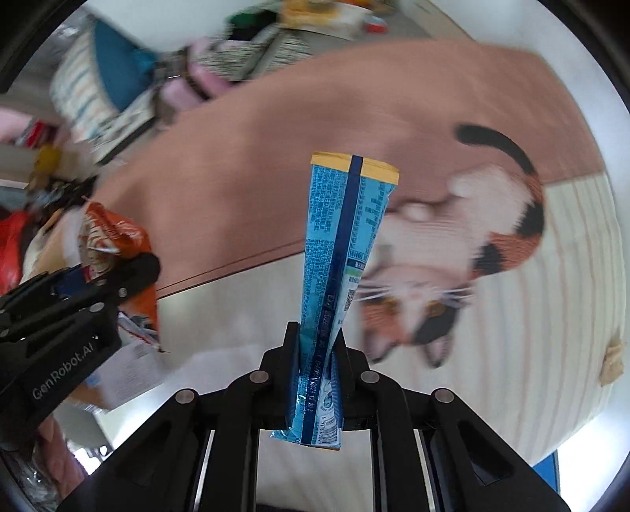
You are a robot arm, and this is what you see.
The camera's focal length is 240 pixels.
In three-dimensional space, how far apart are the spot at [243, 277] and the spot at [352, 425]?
8.4 inches
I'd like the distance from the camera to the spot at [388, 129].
8.6 inches
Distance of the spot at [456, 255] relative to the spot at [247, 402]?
8.8 inches
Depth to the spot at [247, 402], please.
2.4 inches
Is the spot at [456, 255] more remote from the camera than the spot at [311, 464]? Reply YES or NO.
NO
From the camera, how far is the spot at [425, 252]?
8.4 inches
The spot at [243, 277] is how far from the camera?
9.9 inches
